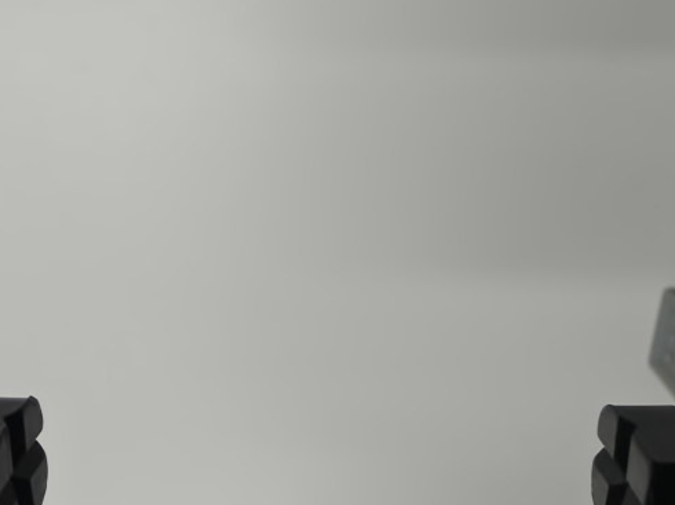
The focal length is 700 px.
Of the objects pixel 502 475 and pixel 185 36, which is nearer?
pixel 185 36

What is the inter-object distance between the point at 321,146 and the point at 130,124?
0.11m

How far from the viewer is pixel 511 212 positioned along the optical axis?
424 millimetres

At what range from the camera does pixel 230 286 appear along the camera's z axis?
1.446ft

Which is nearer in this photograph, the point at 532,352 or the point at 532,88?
the point at 532,88

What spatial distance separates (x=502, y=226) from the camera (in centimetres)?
42.7

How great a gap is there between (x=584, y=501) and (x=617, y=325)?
0.13 metres

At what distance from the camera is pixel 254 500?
49.4 cm

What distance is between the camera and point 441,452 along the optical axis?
480mm

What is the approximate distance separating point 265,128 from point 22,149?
14.4 cm

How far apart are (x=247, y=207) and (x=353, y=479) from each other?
0.21m

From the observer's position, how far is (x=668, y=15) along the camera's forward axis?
0.39 meters

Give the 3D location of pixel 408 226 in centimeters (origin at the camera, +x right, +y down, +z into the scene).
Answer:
(4.4, -1.6, 42.7)

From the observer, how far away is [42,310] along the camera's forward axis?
1.465 ft

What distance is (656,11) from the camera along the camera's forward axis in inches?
15.15

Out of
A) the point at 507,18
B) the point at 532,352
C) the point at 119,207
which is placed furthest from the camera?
the point at 532,352

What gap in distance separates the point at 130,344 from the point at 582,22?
1.101 ft

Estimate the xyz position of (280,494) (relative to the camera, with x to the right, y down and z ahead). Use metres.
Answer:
(-0.040, 0.169, 0.493)

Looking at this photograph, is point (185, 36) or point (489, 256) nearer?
point (185, 36)

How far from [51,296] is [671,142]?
38.9 centimetres

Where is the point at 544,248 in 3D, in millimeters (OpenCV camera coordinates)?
(128, -3, 432)

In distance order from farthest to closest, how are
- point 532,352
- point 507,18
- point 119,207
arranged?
1. point 532,352
2. point 119,207
3. point 507,18

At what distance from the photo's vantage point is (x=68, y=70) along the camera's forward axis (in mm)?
397
